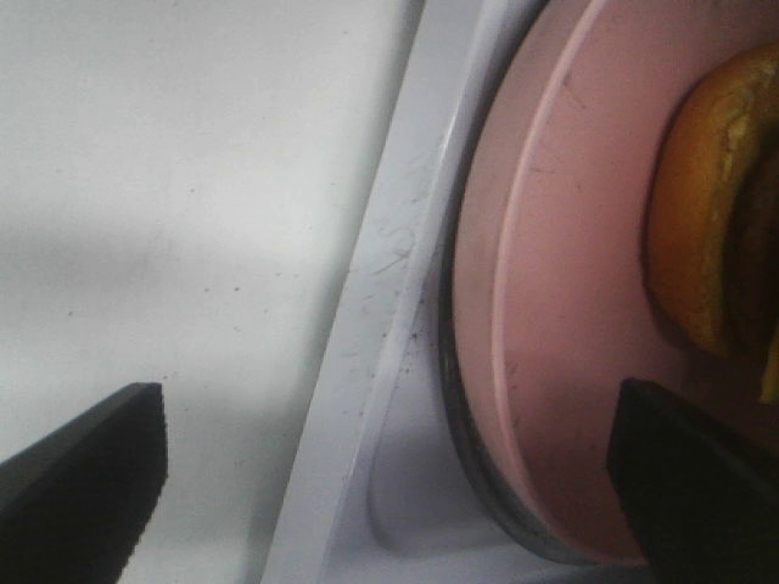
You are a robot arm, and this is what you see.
How far in front of the tool tip does the burger at x=705, y=232 sit along the approach axis, ignoring sideways offset?
A) 4.5cm B) 8.0cm
-> B
In gripper-forward terms, how far away is the plate at x=571, y=304 from the tips?
A) 16.7cm B) 8.0cm
-> B
Move the jaws to point at the burger at x=705, y=232: how far each way?
A) left 10.1cm, then up 1.4cm B) right 10.1cm, then up 1.4cm
-> B
I need to line up with the plate at x=571, y=304. How far sideways?
A) left 6.1cm B) right 6.1cm
-> B
